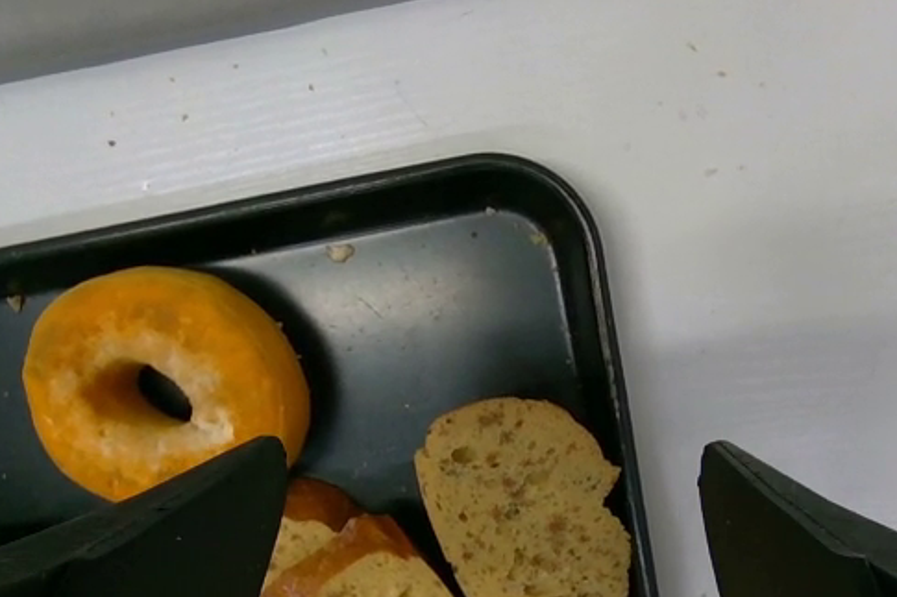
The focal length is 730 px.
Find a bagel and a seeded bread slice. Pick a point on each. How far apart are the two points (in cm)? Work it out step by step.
Bagel: at (178, 322), depth ≈ 23.7 cm
Seeded bread slice: at (515, 479), depth ≈ 23.6 cm
Difference in the image plane ≈ 12.1 cm
Depth difference = 23.7 − 23.6 = 0.1 cm
Total distance = √(difference in the image plane² + depth difference²) = √(12.1² + 0.1²) = 12.1 cm
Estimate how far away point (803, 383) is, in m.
0.263
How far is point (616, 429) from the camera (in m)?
0.246
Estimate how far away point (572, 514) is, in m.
0.242
